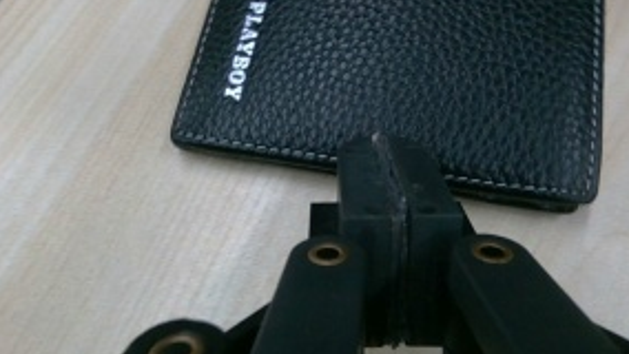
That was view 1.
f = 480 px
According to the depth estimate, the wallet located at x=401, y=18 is 118 millimeters from the camera.
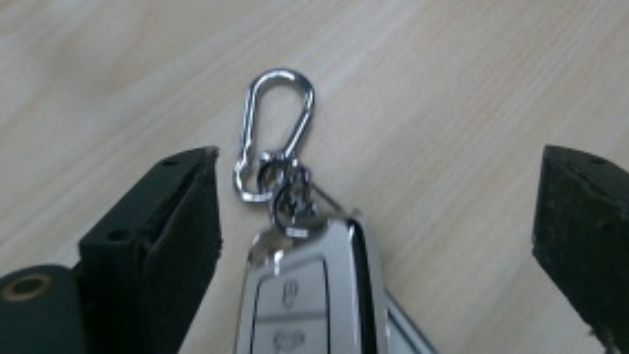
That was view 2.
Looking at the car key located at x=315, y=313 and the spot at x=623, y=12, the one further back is the spot at x=623, y=12.
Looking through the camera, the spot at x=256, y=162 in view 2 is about 151 millimeters away.
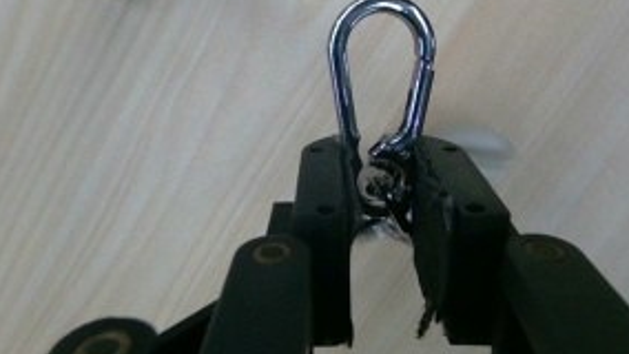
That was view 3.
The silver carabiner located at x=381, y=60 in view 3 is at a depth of 190 millimeters.
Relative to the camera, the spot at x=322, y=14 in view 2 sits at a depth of 166 millimeters.
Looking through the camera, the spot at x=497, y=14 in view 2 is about 167 millimeters away.
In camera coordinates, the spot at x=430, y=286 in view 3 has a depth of 88 millimeters.
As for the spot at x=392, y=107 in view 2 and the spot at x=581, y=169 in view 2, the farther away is the spot at x=392, y=107 in view 2.
